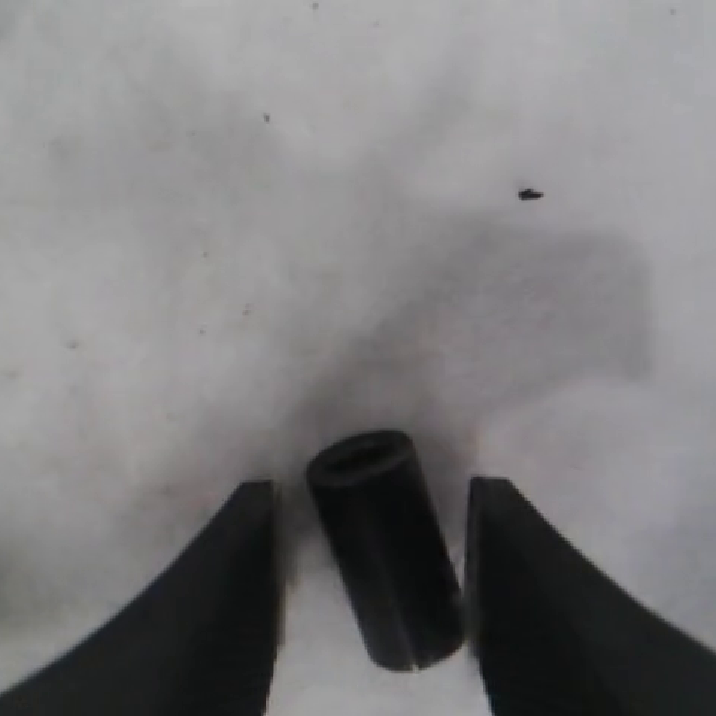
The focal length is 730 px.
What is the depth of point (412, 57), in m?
0.122
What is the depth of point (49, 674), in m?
0.068
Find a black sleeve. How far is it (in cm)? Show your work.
Location: (385, 551)
Edge pixels: (350, 438), (432, 665)
Span in pixels = √((432 − 350)² + (665 − 438)²) = 241 px
True span ≈ 3.8 cm
Depth = focal length × true span / span in pixels = 730 × 3.8 / 241 = 11.5 cm
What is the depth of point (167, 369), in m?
0.119
